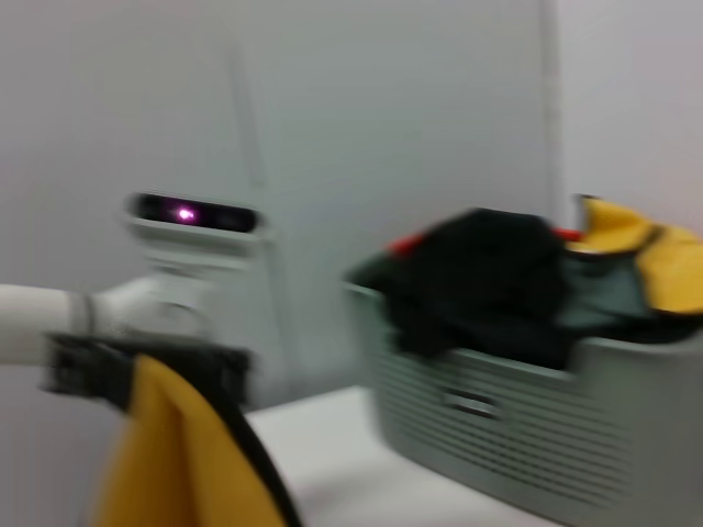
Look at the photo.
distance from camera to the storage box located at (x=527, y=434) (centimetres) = 60.2
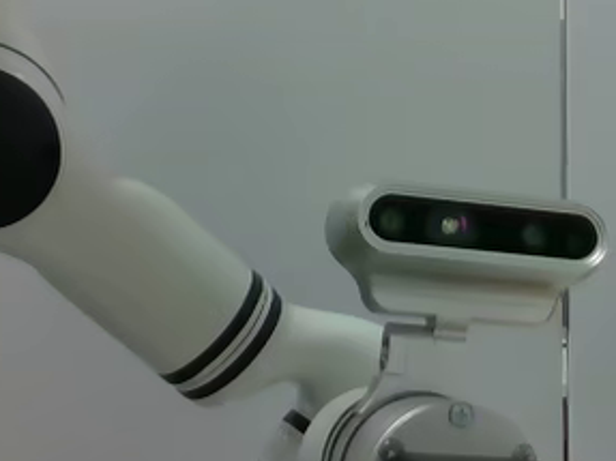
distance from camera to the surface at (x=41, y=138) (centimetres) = 44.0
